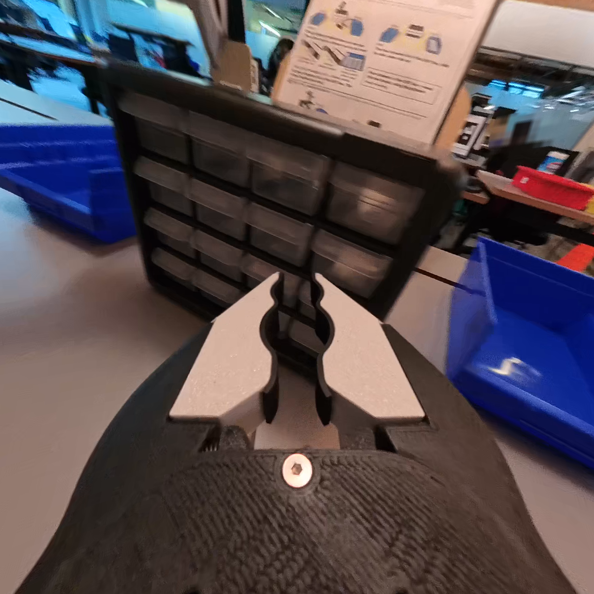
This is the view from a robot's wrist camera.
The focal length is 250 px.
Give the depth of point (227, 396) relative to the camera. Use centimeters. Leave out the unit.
6.8
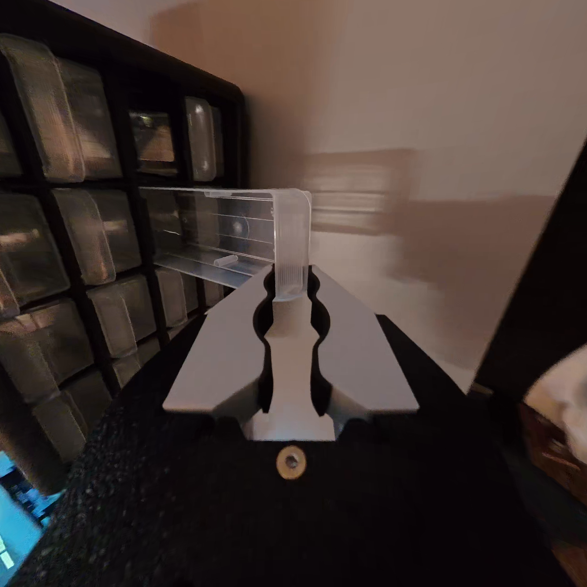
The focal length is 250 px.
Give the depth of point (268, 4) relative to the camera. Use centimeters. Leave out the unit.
18.2
